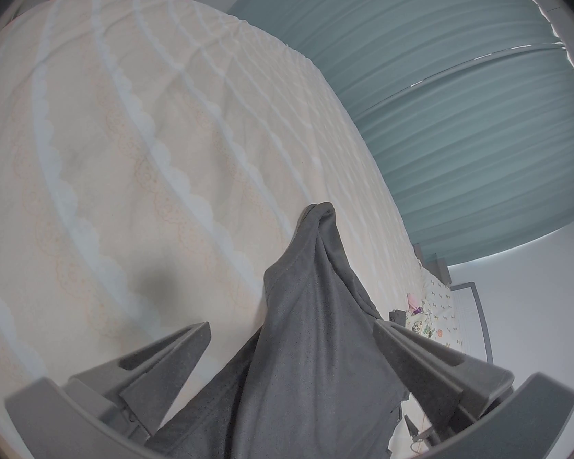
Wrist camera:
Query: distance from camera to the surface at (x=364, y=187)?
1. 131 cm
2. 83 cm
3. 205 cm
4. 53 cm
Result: 4
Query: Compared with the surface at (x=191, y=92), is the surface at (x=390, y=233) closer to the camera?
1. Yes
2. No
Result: 2
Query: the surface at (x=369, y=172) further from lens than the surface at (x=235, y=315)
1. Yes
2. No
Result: 1
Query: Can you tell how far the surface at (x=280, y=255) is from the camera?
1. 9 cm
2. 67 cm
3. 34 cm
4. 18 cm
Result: 4
